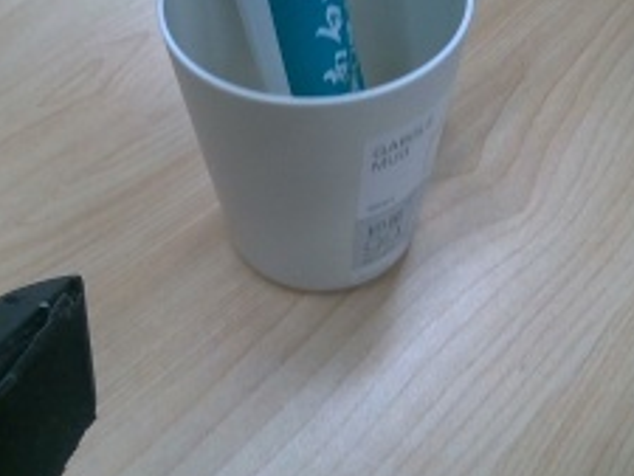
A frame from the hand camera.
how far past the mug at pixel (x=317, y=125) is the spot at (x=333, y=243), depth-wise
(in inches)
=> 1.8 inches
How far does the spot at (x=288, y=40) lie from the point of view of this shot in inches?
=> 6.1 inches
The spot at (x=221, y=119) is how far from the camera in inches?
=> 5.7 inches
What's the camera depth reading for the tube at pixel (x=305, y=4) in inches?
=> 5.8 inches
